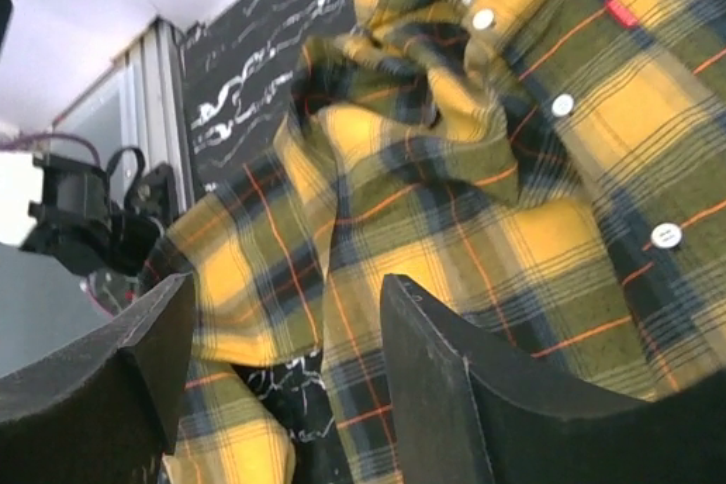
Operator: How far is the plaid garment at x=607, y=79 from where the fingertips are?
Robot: The fingertips are 27.8 centimeters from the plaid garment at x=607, y=79.
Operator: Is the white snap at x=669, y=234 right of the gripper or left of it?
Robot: Right, no doubt.
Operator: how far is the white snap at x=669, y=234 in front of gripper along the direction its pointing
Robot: 9.3 centimeters.
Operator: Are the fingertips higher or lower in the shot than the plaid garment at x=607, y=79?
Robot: In the shot, the fingertips appear lower than the plaid garment at x=607, y=79.
